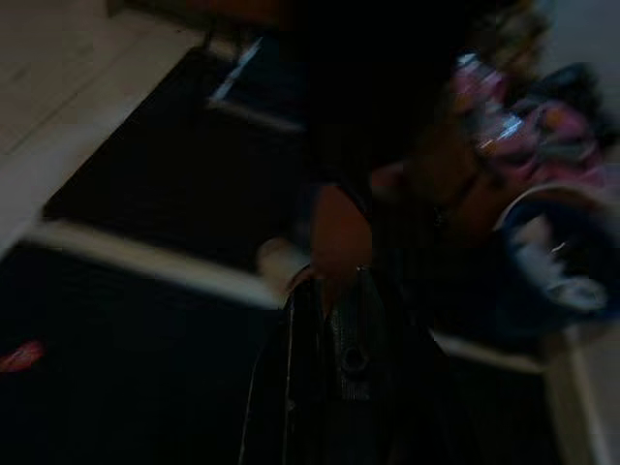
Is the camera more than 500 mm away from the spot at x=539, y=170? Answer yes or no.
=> yes
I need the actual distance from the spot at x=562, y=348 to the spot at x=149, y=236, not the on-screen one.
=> 1025 mm
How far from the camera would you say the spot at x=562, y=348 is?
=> 939 mm
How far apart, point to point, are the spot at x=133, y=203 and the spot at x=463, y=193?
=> 814 mm
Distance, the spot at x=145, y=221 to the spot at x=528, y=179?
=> 925 mm
